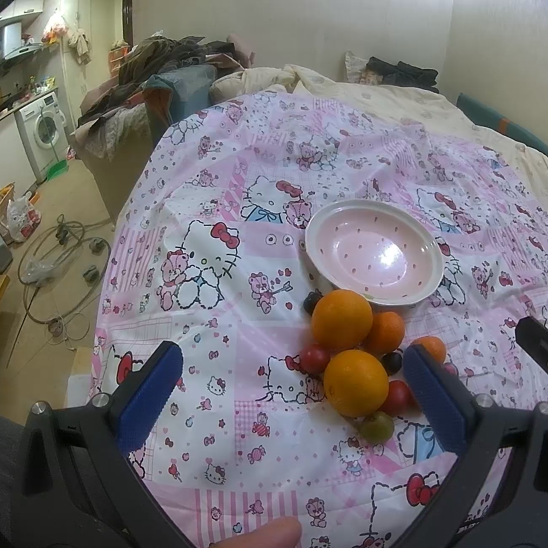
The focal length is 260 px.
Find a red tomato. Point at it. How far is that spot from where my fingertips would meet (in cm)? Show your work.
Where the fingertips would meet: at (291, 338), depth ≈ 13.1 cm
Red tomato: at (314, 358), depth ≈ 23.4 cm
Ahead = object depth − fingertip depth = 23.4 − 13.1 = 10.3 cm
Right of the fingertips ≈ 2.2 cm
Down from the fingertips ≈ 4.8 cm
Distance = √(ahead² + right² + down²) = √(10.3² + 2.2² + 4.8²) = 11.6 cm
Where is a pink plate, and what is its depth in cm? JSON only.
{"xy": [370, 248], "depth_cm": 37.0}
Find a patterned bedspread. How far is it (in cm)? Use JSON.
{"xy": [211, 269], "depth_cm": 29.9}
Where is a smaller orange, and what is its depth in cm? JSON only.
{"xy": [385, 337], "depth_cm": 24.5}
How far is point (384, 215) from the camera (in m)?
0.397
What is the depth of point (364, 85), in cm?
112.5
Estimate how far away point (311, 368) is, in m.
0.232
